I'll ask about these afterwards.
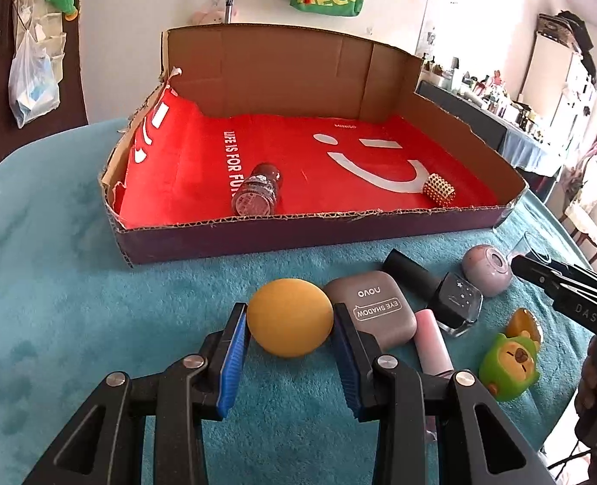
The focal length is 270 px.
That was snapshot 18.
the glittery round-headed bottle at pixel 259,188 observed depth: 172 mm
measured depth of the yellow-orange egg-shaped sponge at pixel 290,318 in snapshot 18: 107 mm
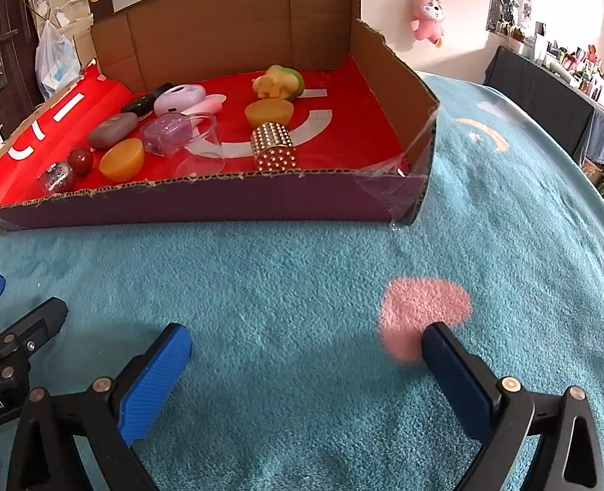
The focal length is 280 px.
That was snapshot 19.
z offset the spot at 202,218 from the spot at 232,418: 54 mm
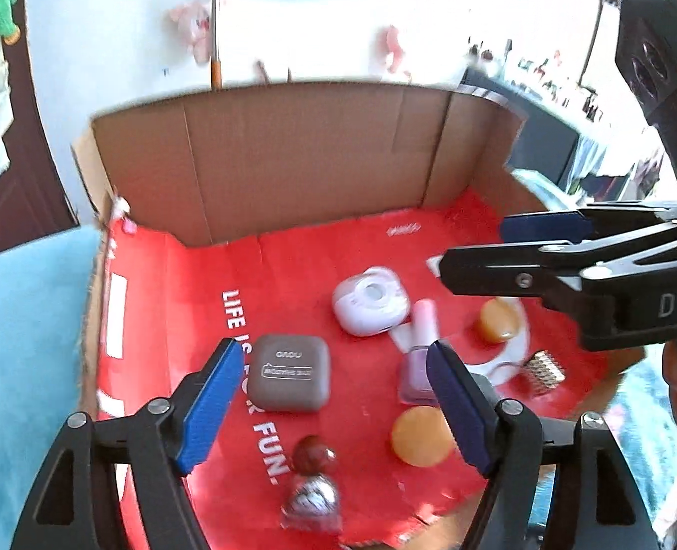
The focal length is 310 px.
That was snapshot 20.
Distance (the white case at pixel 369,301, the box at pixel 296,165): 120 mm
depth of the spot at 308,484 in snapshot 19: 71 mm
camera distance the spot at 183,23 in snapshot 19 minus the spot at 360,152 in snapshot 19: 59 mm
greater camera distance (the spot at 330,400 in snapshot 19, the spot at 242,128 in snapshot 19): the spot at 242,128 in snapshot 19
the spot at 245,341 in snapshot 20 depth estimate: 204 mm
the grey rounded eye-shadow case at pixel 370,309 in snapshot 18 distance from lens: 134 mm
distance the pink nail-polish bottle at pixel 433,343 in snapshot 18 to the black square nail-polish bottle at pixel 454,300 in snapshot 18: 36 mm
